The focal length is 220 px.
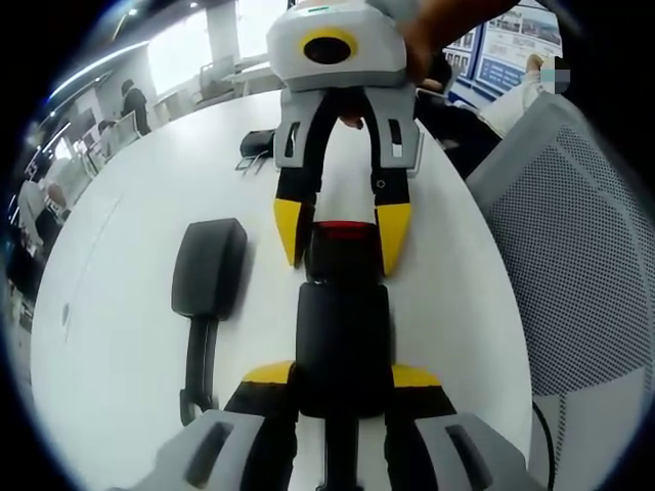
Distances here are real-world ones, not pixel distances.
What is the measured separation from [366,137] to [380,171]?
0.634 ft

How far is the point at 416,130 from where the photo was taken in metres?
0.12

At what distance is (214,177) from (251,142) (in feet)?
0.21

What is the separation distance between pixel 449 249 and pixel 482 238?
0.05 metres

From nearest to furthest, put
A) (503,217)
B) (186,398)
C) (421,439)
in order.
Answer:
(421,439)
(186,398)
(503,217)

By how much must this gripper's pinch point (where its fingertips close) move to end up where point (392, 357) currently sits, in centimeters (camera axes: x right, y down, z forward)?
(3.1, 0.0, 1.0)

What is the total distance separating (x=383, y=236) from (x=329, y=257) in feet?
0.12

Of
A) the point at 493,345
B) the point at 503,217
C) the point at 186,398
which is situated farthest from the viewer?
the point at 503,217

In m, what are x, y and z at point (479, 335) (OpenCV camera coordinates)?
(0.106, 0.052, 0.131)

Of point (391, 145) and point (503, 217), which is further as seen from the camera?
point (503, 217)

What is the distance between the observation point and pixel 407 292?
150mm

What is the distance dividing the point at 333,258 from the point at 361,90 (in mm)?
121

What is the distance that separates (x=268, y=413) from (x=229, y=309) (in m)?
0.09

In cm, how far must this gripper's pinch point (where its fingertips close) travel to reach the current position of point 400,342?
4.1

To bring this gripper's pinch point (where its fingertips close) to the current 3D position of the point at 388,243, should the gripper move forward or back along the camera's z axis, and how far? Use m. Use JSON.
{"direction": "forward", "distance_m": 0.025}

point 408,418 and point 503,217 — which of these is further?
point 503,217

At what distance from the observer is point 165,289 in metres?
0.14

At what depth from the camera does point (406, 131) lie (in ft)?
0.39

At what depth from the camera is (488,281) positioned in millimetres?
155

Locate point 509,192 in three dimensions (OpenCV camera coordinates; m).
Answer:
(0.206, -0.086, 0.190)

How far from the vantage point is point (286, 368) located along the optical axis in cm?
9.5

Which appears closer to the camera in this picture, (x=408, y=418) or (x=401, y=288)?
(x=408, y=418)

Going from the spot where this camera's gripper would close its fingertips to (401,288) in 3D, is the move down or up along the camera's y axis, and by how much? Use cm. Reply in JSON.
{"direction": "up", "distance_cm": 4.1}

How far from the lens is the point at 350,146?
257 mm

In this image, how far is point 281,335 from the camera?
132mm

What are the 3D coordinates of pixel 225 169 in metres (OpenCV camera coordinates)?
(-0.143, -0.122, 0.233)

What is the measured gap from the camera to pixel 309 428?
0.330ft
